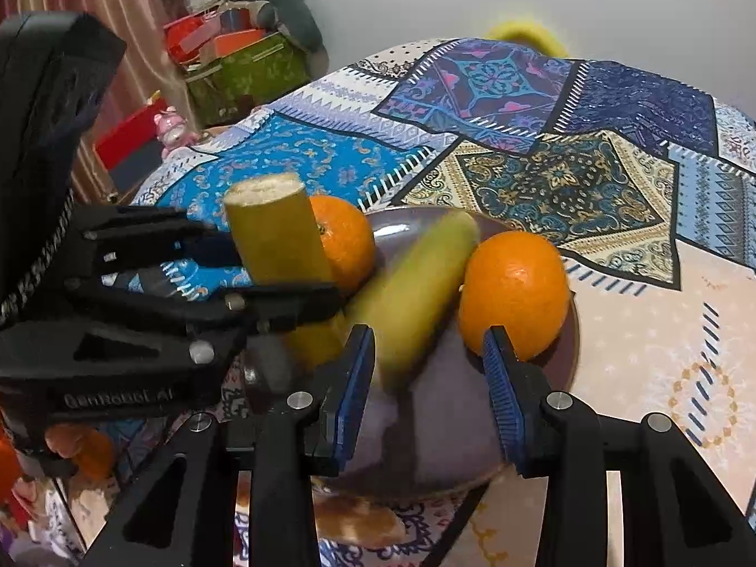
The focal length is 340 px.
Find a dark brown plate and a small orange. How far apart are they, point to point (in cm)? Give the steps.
Dark brown plate: pixel (428, 439), depth ≈ 14.8 cm
Small orange: pixel (514, 277), depth ≈ 13.9 cm
Gap in the image plane ≈ 8.7 cm
Depth gap = 14.8 - 13.9 = 0.9 cm
Total distance = √(gap in the image plane² + depth gap²) = √(8.7² + 0.9²) = 8.7 cm
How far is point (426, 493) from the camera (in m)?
0.119
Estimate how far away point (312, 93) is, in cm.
42.1
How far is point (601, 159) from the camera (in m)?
0.286
